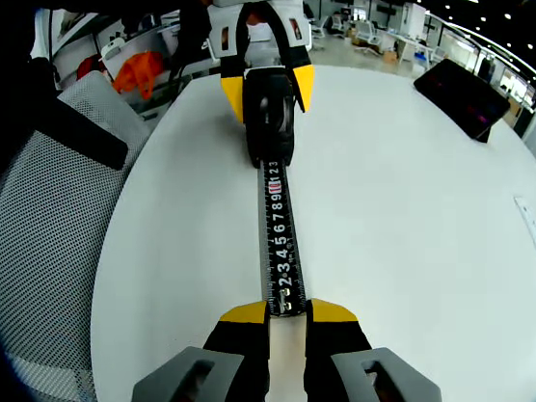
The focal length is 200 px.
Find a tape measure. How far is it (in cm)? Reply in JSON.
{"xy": [284, 292], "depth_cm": 11.9}
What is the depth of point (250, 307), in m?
0.092
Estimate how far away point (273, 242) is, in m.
0.144
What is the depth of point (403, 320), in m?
0.114
